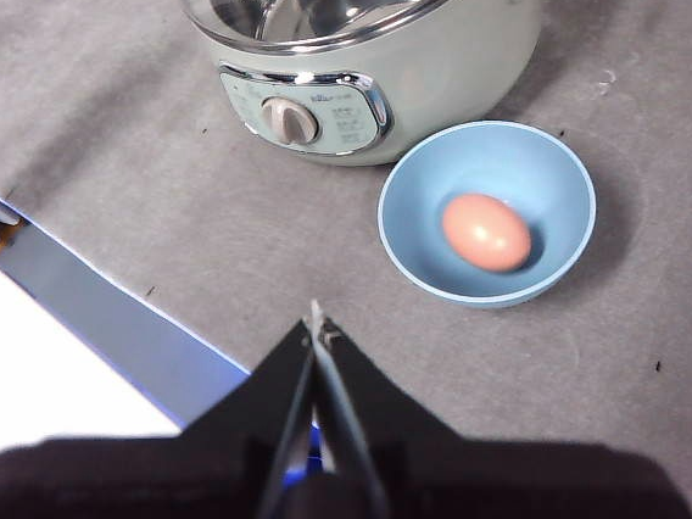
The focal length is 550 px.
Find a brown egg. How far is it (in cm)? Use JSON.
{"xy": [485, 232], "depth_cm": 33.0}
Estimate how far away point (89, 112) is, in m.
0.569
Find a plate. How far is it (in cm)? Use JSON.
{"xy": [417, 197], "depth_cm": 36.4}
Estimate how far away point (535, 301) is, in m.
0.339
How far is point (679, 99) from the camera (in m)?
0.373
